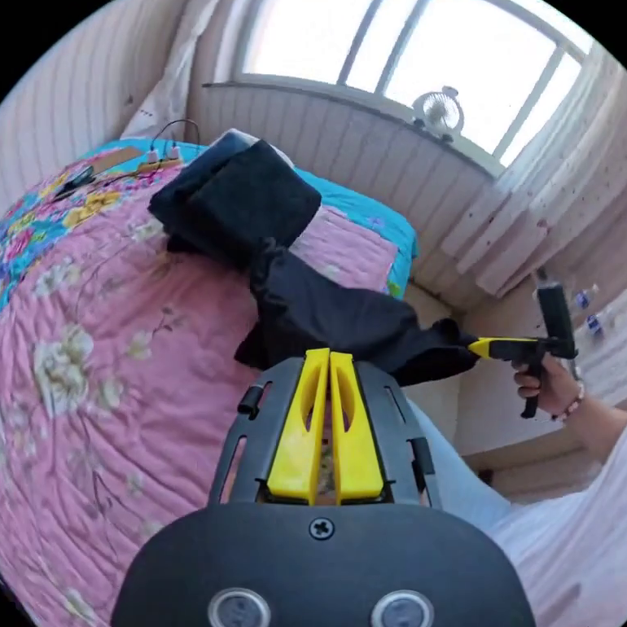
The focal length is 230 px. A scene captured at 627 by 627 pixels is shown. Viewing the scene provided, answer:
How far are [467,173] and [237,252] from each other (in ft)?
5.967

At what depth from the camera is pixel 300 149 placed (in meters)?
1.815

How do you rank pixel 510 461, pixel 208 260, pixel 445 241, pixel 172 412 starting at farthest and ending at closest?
1. pixel 445 241
2. pixel 510 461
3. pixel 208 260
4. pixel 172 412

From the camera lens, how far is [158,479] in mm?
288

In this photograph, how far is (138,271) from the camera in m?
0.560

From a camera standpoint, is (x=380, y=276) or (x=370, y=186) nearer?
(x=380, y=276)

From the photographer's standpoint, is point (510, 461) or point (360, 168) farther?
point (360, 168)

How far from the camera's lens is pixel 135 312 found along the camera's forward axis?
1.588 feet

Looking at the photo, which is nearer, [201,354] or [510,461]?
[201,354]

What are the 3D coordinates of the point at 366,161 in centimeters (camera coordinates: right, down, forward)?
(41.3, -128.3, 167.7)

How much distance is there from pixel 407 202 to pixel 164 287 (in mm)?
1904

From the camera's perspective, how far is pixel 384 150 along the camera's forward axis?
5.093ft

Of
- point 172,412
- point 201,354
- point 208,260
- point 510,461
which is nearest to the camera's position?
point 172,412

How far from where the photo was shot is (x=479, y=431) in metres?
1.187

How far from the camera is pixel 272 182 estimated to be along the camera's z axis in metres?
0.619

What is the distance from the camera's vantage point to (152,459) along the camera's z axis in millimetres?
308

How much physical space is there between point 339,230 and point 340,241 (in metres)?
0.083

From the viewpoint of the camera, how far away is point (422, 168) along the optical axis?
1515mm

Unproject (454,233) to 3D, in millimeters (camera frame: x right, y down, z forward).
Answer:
(1134, -698, 1617)

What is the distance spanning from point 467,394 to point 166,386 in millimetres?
1998

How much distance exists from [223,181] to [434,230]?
6.034ft

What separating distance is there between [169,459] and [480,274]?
2188mm

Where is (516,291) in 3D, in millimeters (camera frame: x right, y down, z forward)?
(1663, -249, 1437)
